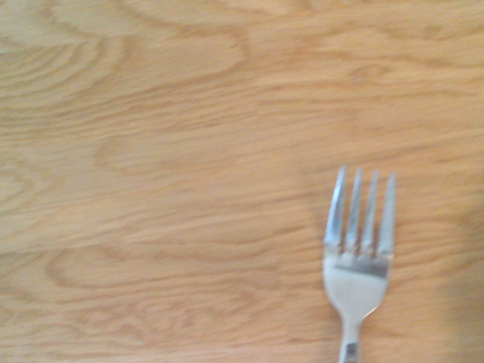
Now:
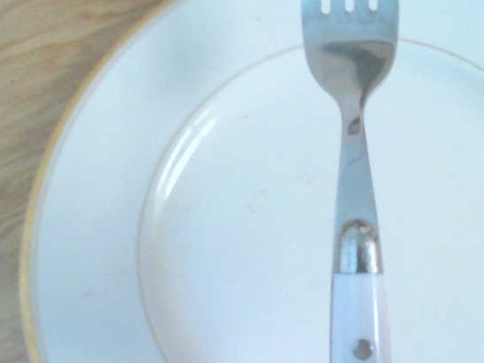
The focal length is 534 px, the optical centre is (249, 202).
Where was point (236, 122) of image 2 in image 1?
out of view
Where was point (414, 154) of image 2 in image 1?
out of view
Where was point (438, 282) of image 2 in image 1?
out of view
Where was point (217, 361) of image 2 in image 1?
out of view
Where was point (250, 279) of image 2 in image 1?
out of view
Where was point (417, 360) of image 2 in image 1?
out of view
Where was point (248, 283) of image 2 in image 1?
out of view
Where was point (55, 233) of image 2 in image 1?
out of view
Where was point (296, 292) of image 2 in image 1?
out of view
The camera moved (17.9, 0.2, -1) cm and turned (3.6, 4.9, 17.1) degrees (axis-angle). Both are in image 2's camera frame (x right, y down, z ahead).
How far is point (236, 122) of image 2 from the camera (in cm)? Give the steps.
Same point in image 1: out of view, so can't triangulate
Depth by eye ≈ 23.0 cm
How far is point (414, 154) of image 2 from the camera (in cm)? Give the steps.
Same point in image 1: out of view, so can't triangulate
Depth by eye ≈ 22.3 cm
